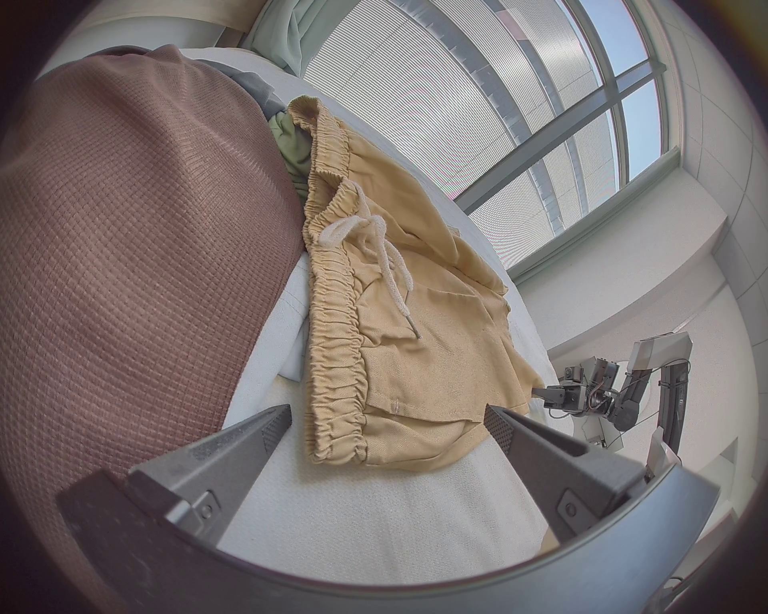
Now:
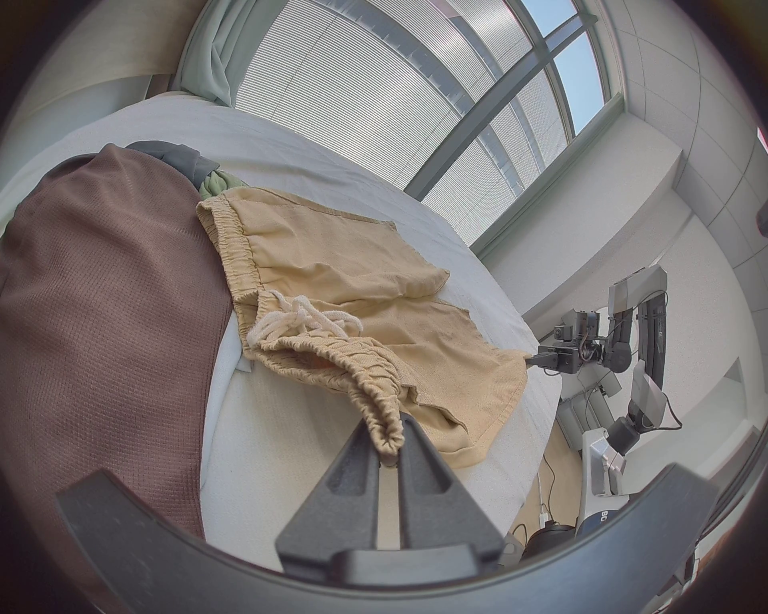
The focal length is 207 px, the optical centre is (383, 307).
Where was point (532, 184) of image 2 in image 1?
[574, 225]
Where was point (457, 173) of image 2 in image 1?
[502, 198]
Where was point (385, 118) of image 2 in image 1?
[442, 129]
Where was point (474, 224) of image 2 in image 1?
[508, 252]
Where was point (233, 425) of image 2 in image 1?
[264, 470]
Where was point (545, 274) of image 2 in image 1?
[570, 316]
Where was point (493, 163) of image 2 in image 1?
[536, 194]
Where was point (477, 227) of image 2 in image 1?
[511, 256]
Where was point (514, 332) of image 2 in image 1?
[542, 370]
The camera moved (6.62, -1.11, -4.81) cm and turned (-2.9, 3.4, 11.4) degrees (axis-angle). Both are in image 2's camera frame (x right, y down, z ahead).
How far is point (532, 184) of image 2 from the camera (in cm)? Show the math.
Match in image 1: (574, 225)
Lens distortion: too large to triangulate
Depth ≈ 151.8 cm
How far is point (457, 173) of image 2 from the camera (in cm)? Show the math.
Match in image 1: (502, 198)
Lens distortion: too large to triangulate
Depth ≈ 134.4 cm
